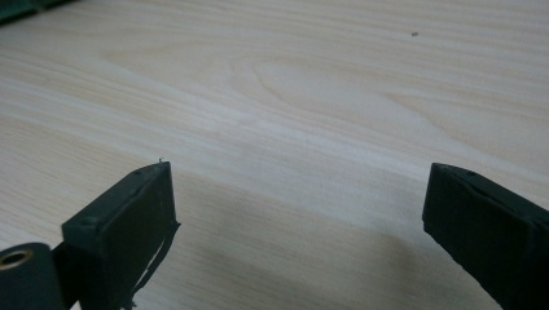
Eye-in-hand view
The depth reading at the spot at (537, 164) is 12.1 centimeters.
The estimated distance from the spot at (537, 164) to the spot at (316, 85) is 10.4 centimeters.
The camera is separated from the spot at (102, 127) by 13.9 centimeters.
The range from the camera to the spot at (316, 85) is 14.7 centimeters.
